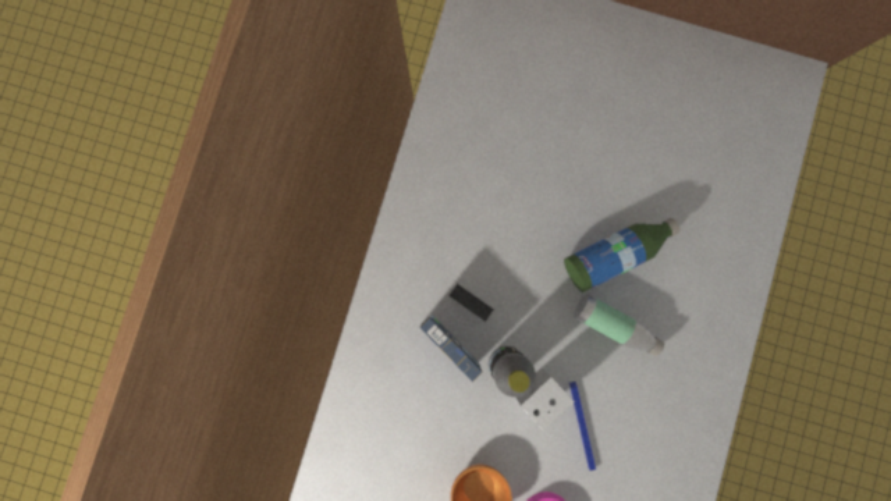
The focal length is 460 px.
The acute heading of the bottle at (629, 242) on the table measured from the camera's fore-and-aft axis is 65°.
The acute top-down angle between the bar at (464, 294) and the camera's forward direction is 54°.
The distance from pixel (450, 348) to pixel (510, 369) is 98 mm.
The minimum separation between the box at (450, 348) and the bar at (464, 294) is 43 mm.
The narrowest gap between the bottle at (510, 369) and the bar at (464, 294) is 51 mm.
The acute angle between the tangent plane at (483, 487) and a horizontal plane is 0°.
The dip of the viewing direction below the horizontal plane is 86°.
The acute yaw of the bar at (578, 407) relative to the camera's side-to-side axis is 78°.
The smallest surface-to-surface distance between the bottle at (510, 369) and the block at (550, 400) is 13 mm.
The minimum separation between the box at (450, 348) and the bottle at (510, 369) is 16 mm.
